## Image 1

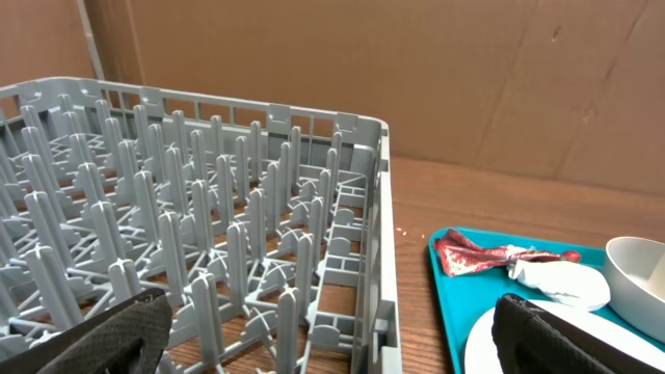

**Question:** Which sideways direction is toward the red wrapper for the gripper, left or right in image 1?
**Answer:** right

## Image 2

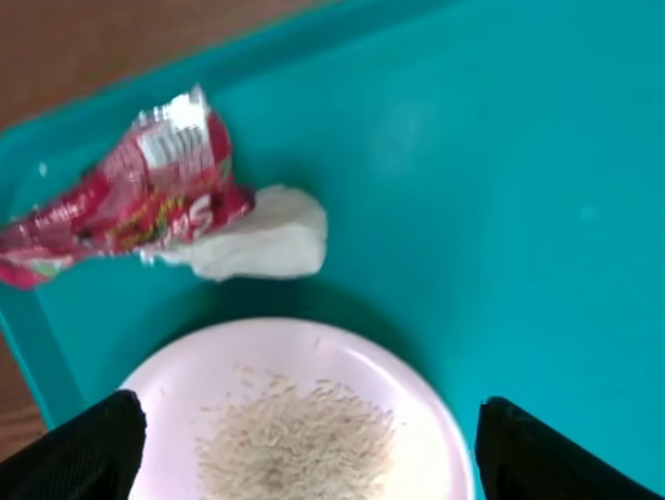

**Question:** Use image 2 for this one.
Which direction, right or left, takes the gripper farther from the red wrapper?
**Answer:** right

